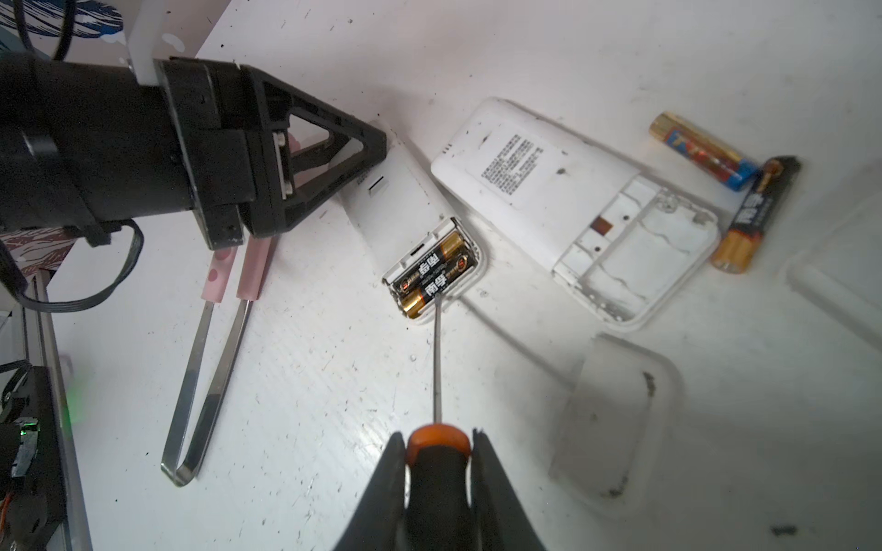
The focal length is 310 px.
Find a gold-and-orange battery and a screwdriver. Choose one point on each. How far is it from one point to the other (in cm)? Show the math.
Gold-and-orange battery: at (745, 234), depth ≈ 11.0 cm
Screwdriver: at (439, 521), depth ≈ 7.0 cm
Difference in the image plane ≈ 12.7 cm
Depth difference = 11.0 - 7.0 = 4.0 cm
Straight-line distance = √(difference in the image plane² + depth difference²) = √(12.7² + 4.0²) = 13.3 cm
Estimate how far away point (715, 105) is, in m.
0.14
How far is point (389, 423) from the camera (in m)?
0.16
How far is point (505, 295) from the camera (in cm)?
15.0
